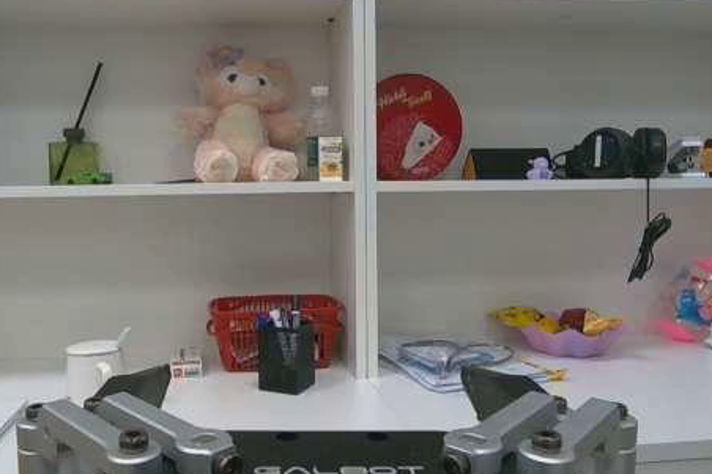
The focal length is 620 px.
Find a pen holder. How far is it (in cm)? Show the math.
Location: (285, 350)
Edge pixels: (286, 328), (286, 392)
Span in the image = 392 - 328 = 64 px
Real span ≈ 10.4 cm
Depth = focal length × real span / span in the image = 620 × 10.4 / 64 = 100.8 cm
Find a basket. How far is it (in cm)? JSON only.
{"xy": [237, 325], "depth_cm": 107.5}
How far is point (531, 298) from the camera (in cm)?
132.9
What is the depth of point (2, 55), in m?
1.178
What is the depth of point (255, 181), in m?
1.091
